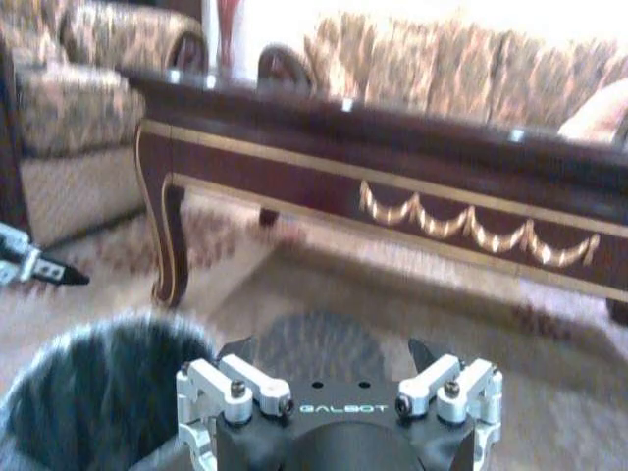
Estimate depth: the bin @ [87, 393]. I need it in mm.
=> 394 mm.
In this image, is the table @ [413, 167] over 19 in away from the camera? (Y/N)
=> Y.
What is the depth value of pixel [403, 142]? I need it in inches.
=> 25.2 in.
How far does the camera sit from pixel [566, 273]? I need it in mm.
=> 609 mm.
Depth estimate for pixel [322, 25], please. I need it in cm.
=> 225.1 cm.
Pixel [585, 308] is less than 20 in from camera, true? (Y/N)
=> N.
